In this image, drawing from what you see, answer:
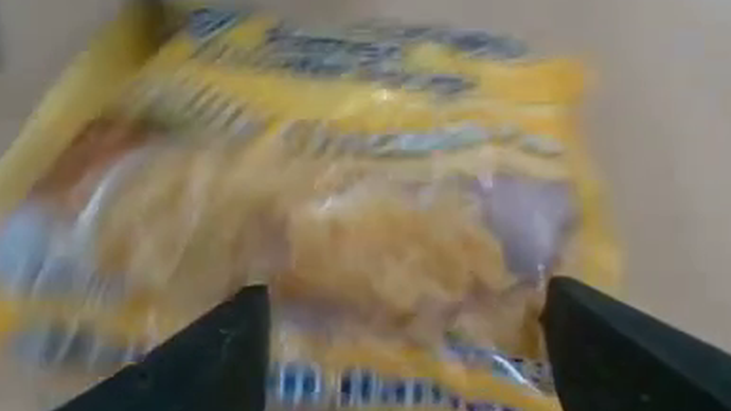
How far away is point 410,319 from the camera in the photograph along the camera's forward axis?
12.7 centimetres

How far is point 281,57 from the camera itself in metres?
0.157

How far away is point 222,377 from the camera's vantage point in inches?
2.93

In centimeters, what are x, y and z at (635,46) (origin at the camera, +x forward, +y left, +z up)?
(21.7, -9.3, 5.5)

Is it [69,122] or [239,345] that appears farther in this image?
[69,122]

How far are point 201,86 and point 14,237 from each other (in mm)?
54

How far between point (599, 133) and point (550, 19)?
5.1 centimetres

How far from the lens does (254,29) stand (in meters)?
0.163

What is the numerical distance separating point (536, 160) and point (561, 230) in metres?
0.018

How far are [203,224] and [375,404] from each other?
0.166 ft

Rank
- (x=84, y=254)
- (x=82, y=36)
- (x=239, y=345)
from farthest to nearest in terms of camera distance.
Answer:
(x=82, y=36) → (x=84, y=254) → (x=239, y=345)

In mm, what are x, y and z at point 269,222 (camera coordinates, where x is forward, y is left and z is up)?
(127, 20, -4)

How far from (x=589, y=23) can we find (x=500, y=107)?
0.090m

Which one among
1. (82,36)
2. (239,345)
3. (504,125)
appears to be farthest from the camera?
(82,36)

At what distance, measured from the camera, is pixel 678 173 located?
0.188m

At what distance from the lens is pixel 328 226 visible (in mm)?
127

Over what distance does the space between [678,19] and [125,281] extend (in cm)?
20.9

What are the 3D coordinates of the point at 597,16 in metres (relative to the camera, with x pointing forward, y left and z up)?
(0.224, -0.082, 0.067)

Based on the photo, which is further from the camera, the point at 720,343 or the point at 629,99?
the point at 629,99

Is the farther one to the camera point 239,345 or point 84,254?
point 84,254

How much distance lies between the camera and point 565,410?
95 millimetres

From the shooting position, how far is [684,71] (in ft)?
0.697

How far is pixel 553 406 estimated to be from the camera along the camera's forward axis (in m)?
0.125
